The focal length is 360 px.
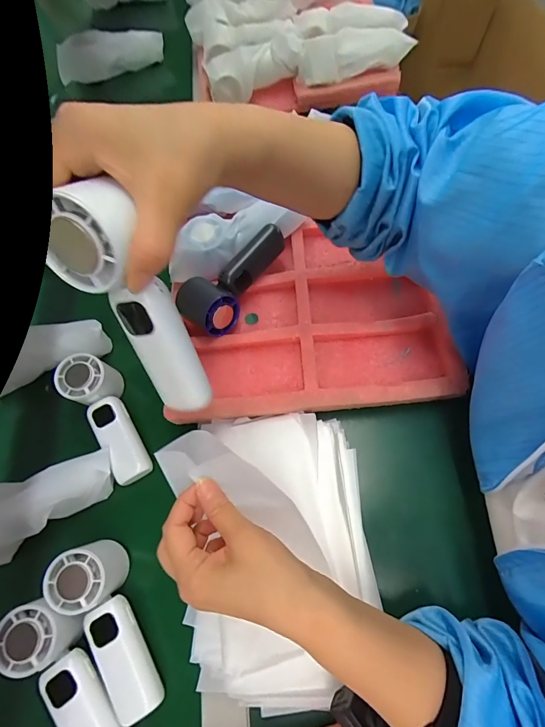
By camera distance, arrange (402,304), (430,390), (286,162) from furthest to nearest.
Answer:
(402,304) > (430,390) > (286,162)

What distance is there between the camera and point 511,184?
22.1cm

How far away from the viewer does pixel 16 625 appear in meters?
0.311

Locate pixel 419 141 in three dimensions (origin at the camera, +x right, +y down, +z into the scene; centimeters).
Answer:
(11.6, -17.2, 29.0)

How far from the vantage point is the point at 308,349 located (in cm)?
41.7

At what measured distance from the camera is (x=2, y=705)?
338 mm

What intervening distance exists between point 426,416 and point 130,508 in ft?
1.218

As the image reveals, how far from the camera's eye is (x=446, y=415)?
38.4 centimetres

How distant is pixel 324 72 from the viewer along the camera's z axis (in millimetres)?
608

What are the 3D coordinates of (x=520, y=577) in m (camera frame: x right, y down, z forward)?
(0.181, 0.157, 0.243)

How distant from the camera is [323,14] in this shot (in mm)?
627

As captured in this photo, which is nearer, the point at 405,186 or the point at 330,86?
the point at 405,186

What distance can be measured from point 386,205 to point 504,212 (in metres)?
0.102

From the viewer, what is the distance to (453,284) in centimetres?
28.7

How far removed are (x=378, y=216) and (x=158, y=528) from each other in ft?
1.413

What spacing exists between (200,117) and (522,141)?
190 millimetres

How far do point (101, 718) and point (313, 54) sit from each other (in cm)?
84.9

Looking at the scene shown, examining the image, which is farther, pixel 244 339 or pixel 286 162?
pixel 244 339

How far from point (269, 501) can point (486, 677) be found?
18.3 centimetres

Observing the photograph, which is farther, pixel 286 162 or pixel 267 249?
pixel 267 249

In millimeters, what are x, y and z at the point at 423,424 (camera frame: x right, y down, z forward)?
(169, 69, 390)

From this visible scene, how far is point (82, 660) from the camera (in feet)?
1.045

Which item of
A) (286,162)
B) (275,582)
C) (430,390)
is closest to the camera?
(275,582)
